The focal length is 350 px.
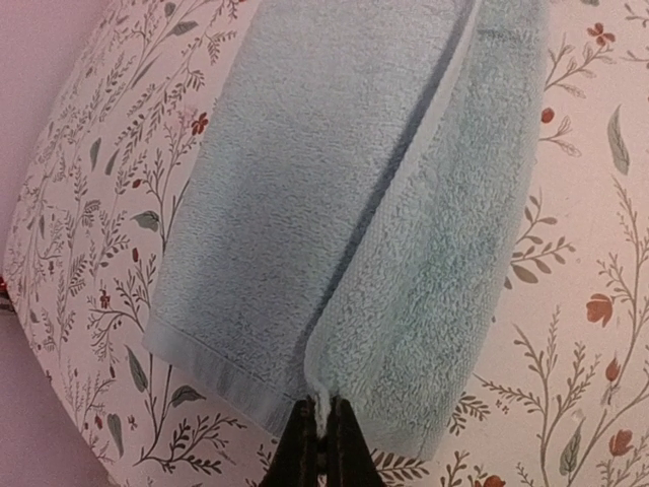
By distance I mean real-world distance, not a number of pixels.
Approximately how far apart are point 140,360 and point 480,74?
24.1cm

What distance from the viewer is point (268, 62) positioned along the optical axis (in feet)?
0.573

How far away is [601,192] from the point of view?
0.104 m

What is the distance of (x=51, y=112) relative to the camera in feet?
1.111

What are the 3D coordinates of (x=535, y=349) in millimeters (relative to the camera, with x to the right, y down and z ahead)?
(79, 41, 107)

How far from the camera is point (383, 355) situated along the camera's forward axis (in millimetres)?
128

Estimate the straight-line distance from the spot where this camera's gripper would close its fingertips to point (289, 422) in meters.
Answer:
0.019

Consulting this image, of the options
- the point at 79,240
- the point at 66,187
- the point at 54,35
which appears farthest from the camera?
the point at 54,35

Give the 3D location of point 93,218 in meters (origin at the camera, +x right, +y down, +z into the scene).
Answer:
(-0.180, -0.016, 0.233)

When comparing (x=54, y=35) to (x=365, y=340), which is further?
(x=54, y=35)

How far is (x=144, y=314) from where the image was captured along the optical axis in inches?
7.45

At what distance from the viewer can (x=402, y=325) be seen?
0.128m

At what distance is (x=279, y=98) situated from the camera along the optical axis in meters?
0.167

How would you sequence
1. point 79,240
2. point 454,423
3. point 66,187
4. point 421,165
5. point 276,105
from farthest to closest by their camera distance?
point 66,187, point 79,240, point 276,105, point 421,165, point 454,423

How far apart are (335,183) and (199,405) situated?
134mm

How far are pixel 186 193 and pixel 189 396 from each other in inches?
4.45

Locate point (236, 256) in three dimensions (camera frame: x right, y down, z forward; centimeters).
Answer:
(-4.1, 0.8, 16.3)

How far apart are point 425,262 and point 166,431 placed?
174 mm

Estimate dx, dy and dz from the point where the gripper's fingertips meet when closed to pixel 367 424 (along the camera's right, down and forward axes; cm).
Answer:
(1.8, 2.4, 3.3)

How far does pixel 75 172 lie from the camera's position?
263 millimetres

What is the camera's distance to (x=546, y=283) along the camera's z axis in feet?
0.359

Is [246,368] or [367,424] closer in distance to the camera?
[367,424]

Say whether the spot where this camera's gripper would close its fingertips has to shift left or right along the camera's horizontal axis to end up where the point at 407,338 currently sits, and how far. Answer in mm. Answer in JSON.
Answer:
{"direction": "right", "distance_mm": 33}

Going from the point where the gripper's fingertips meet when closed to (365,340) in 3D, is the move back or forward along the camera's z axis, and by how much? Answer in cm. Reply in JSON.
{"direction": "forward", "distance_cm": 3.8}

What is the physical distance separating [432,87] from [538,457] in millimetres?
160

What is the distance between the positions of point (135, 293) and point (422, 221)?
175mm

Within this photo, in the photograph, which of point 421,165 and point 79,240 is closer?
point 421,165
